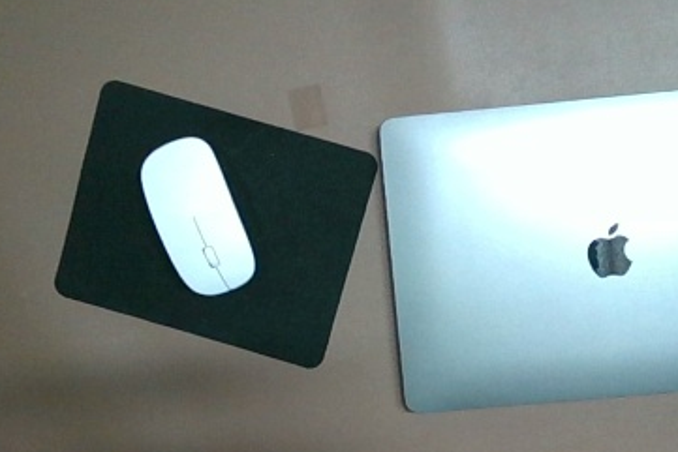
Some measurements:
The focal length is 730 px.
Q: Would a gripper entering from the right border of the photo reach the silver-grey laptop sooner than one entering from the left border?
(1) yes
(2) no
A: (1) yes
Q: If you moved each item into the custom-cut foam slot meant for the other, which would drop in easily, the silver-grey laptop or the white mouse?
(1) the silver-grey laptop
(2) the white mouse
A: (2) the white mouse
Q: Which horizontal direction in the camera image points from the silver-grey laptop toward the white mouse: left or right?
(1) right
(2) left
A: (2) left
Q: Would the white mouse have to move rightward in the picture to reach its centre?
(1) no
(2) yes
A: (2) yes
